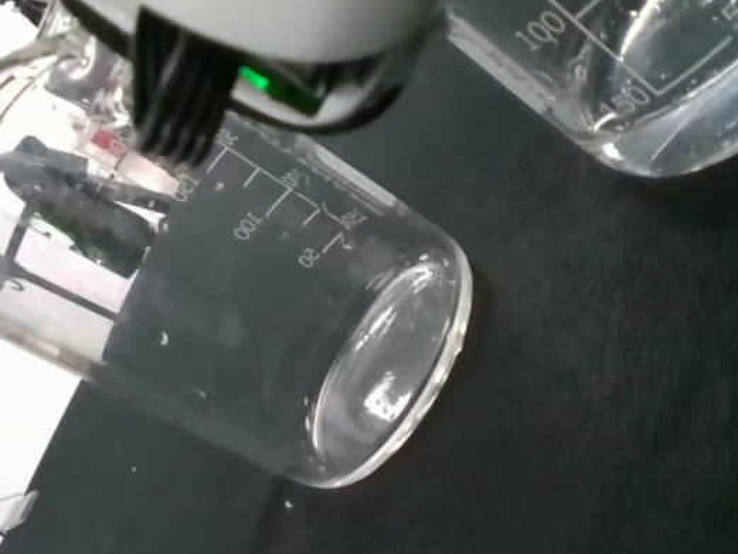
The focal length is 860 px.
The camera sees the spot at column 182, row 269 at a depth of 6.6 in.
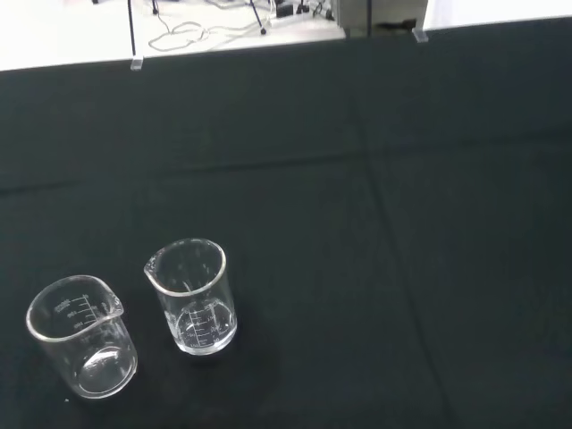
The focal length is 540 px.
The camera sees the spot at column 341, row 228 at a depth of 24.9 in.
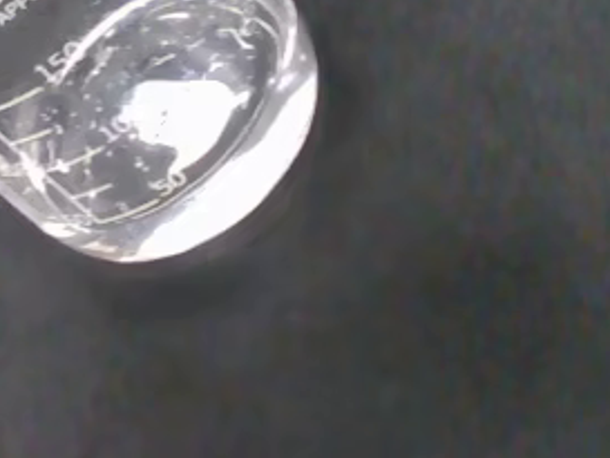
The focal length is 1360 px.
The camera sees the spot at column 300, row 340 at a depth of 8.8 in.
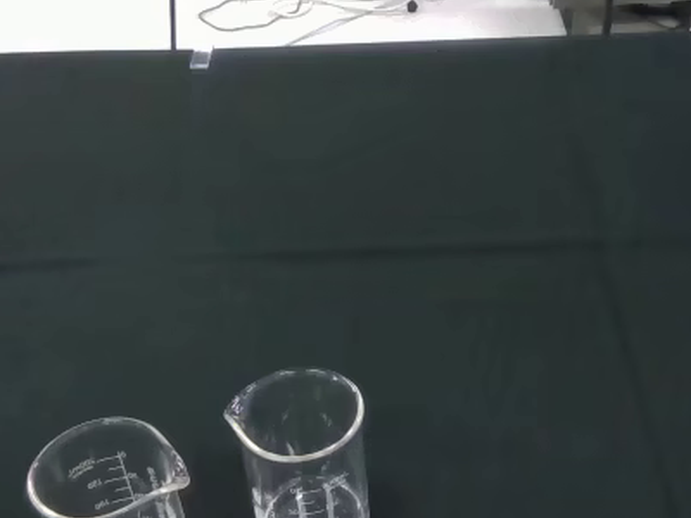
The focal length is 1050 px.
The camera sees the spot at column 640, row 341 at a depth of 27.9 in.
